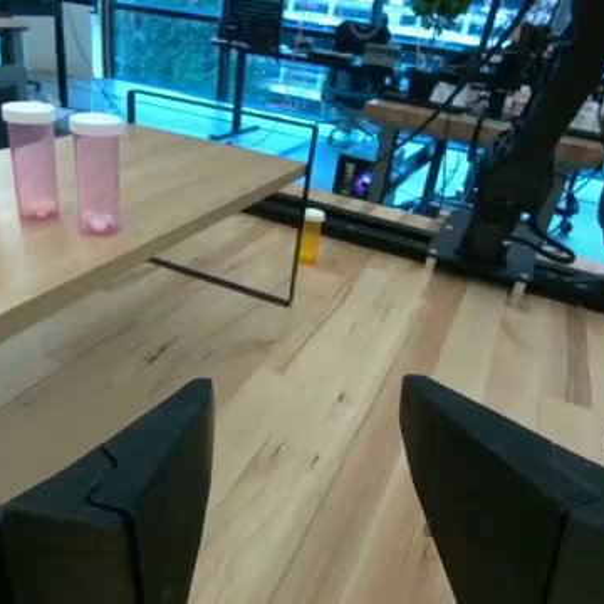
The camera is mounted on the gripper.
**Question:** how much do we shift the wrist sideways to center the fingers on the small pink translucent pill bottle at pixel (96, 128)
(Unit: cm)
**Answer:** 9.3 cm to the left.

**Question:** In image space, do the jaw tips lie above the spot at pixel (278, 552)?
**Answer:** Yes.

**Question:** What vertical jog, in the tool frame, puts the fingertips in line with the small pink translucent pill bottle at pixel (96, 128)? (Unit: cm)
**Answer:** 4.7 cm up.

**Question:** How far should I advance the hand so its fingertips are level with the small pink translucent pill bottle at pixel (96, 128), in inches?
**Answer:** 7.7 in.

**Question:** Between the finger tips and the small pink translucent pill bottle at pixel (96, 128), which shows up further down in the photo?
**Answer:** The finger tips.

